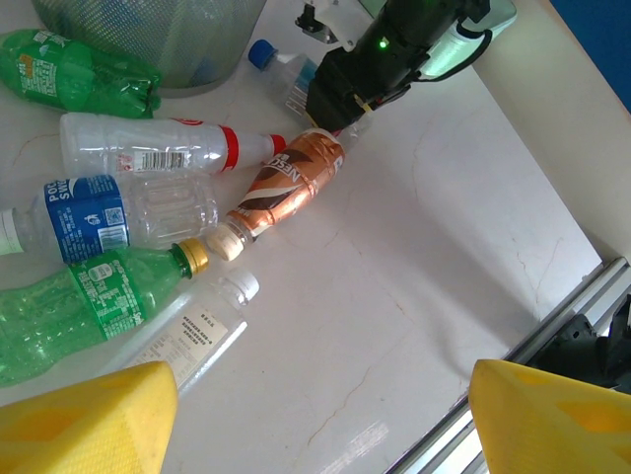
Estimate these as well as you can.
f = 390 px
When the gripper slides sideways to push the plastic bottle seen at <100, 143>, which side of the gripper leads, right or left, from the camera's view?
[A] right [B] left
-> [B] left
Is the plastic bottle seen at <100, 143> inside a full-height crop that spans from the image's right edge to the gripper?
[A] yes [B] no
-> [B] no
If y grows downward from the top of the photo, does the green bottle seen at <53, 318> have a smaller y than the plastic bottle seen at <100, 143>?
[A] yes [B] no
-> [B] no
